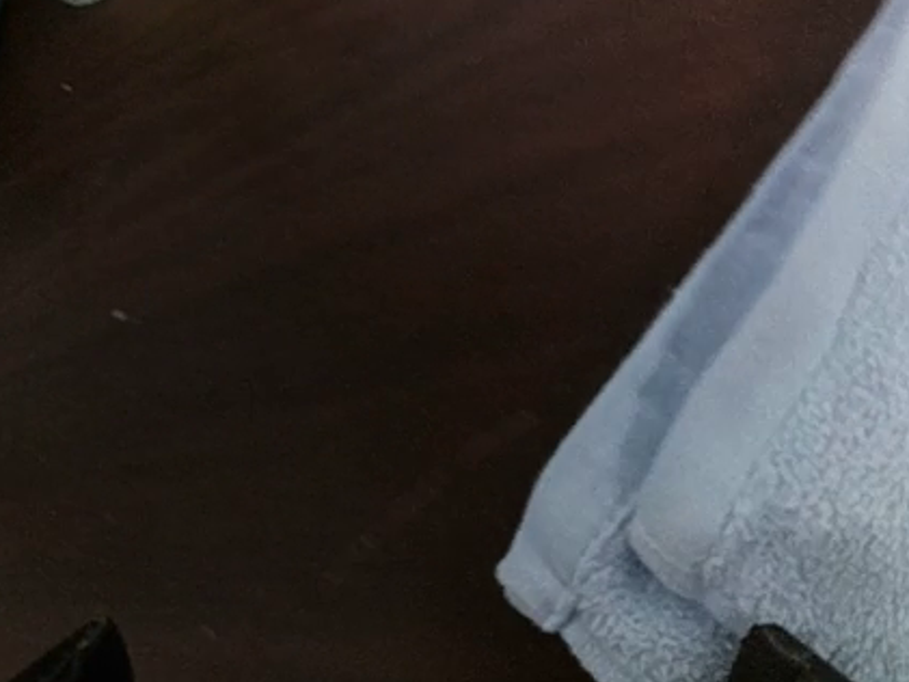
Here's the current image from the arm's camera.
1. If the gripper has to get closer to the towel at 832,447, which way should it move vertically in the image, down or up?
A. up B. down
A. up
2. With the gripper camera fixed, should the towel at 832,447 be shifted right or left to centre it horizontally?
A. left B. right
A. left
